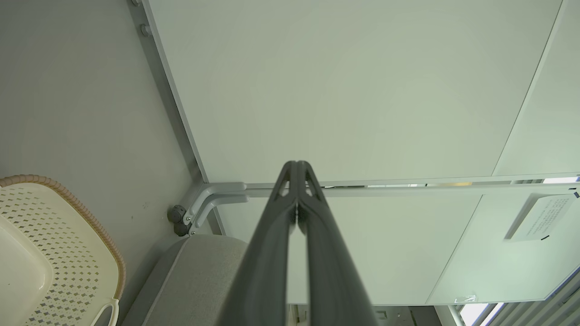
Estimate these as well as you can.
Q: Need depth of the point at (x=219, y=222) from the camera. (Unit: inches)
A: Approximately 41.9in.
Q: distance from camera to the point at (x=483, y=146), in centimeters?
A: Close to 77.3cm.
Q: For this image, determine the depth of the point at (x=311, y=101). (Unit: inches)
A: The point at (x=311, y=101) sits about 28.5in away.
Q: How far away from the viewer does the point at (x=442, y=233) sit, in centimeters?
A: It's 100.5cm away.
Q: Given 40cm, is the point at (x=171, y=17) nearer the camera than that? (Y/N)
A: N
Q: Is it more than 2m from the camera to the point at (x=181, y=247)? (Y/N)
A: N
